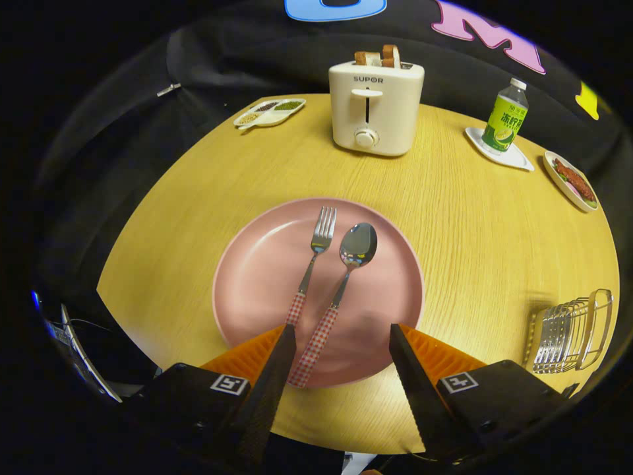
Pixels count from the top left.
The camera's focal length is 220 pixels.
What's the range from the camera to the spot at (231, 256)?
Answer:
0.216 meters
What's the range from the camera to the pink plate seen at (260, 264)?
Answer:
0.223 meters
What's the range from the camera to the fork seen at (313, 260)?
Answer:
0.217 meters
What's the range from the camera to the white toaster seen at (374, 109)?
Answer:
0.230 meters
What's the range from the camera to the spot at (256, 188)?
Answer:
0.310 meters
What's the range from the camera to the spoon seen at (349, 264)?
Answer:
0.209 meters
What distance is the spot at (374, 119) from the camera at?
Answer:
0.246 meters
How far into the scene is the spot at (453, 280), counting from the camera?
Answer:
0.190 meters
